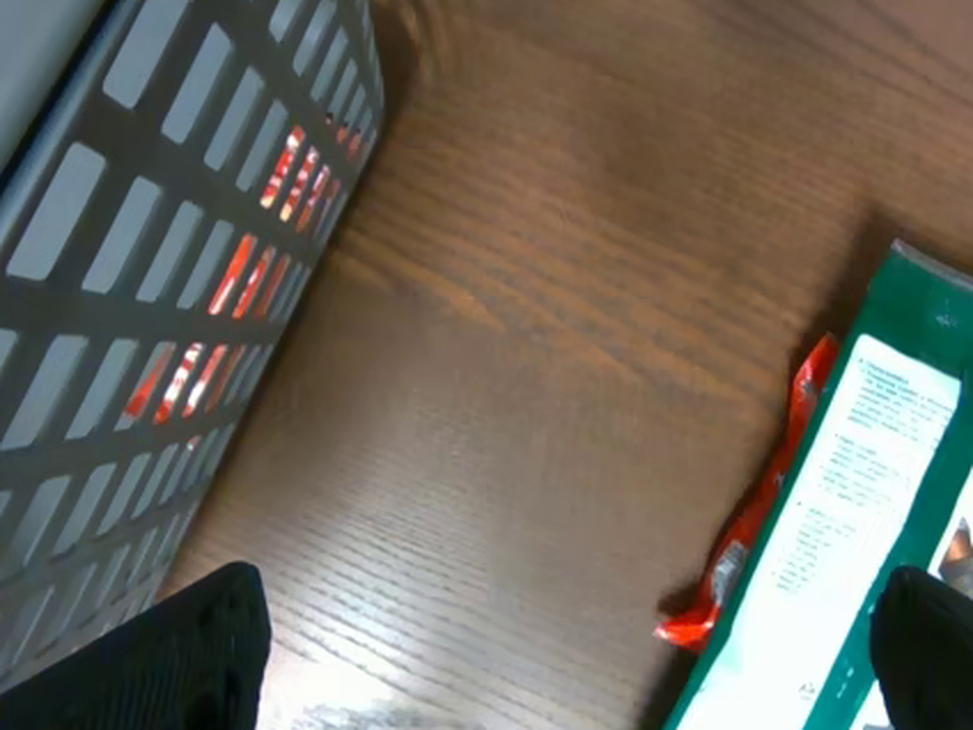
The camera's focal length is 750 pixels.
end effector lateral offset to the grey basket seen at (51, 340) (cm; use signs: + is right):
-10.2
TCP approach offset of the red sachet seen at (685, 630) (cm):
18.5
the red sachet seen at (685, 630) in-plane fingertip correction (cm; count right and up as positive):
[5.7, -20.5]
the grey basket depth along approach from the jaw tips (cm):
6.2
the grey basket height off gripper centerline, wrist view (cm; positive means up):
0.7
